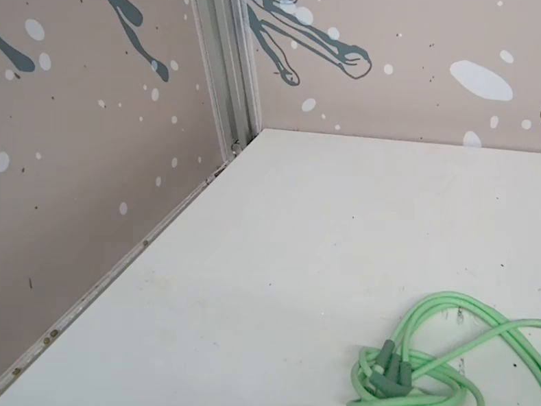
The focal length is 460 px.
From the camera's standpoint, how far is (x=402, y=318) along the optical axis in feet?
0.896

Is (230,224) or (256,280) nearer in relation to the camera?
(256,280)

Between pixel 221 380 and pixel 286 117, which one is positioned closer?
pixel 221 380

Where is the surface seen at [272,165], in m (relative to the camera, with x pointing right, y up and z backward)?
(0.005, 0.034, -0.451)

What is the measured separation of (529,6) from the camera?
0.394 meters

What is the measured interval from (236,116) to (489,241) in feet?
1.074

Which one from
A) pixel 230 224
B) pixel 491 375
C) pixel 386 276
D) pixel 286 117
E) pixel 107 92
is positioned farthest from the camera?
pixel 286 117

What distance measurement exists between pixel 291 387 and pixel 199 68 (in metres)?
0.362

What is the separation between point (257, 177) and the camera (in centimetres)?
43.5

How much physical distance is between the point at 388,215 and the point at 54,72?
0.270 m

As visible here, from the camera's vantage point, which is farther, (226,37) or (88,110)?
(226,37)

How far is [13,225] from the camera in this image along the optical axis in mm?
349

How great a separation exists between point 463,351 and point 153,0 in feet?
1.266

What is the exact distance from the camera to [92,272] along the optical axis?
0.417 m

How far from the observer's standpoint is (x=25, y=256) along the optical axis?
1.180ft

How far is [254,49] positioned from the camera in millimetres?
531

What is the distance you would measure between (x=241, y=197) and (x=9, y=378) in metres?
0.208

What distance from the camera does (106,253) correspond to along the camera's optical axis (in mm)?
428

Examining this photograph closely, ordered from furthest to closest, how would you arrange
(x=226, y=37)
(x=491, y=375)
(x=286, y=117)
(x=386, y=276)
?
1. (x=286, y=117)
2. (x=226, y=37)
3. (x=386, y=276)
4. (x=491, y=375)

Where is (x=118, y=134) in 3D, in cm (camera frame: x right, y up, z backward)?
(-12.9, 5.6, -42.5)

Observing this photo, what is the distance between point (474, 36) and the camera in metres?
0.426

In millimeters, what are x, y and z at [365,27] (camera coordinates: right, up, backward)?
(100, 168, -466)

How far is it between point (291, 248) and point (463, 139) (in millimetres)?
250
